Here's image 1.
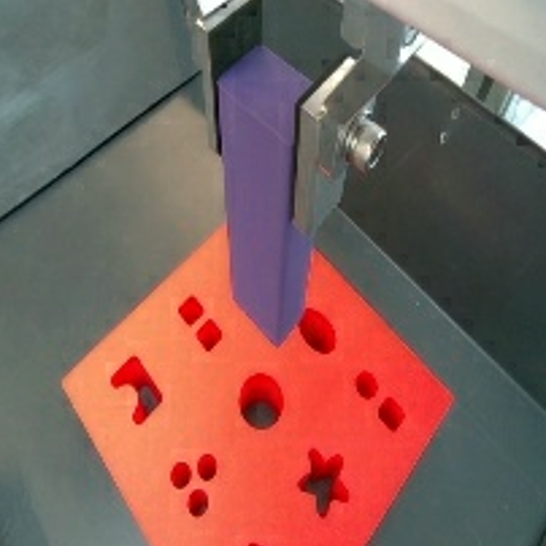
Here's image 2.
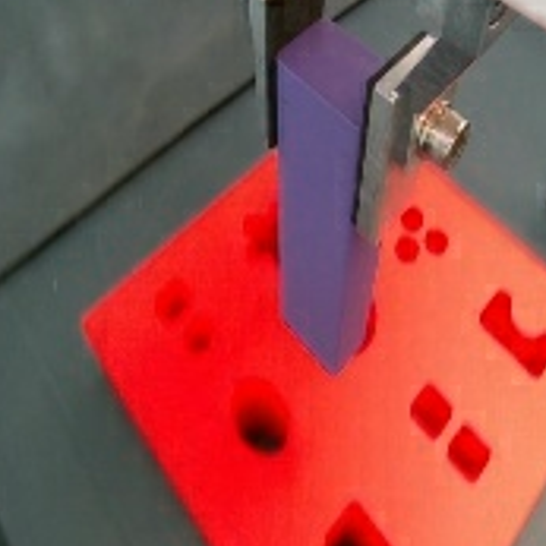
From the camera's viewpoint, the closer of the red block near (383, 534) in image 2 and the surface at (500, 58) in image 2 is the red block near (383, 534) in image 2.
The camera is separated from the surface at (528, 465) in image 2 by 24.7 cm.
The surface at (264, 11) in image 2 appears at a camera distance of 12.9 cm.
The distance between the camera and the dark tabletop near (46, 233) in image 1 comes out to 45.3 cm.
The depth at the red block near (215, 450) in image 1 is 32.2 cm.
